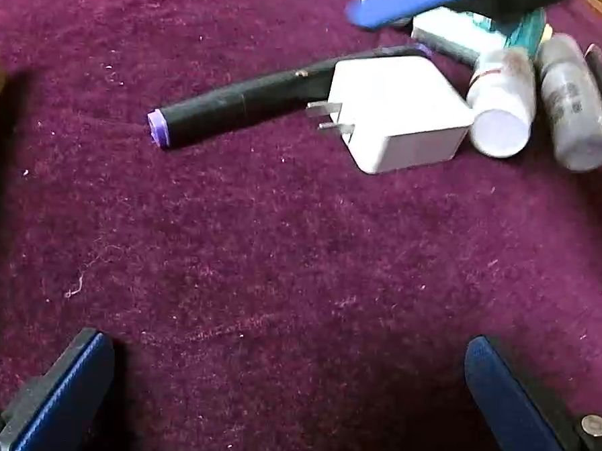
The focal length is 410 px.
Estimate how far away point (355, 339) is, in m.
0.124
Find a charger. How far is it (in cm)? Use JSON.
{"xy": [396, 111], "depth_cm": 14.8}
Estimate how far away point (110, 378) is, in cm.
10.3
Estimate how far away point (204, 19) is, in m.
0.215
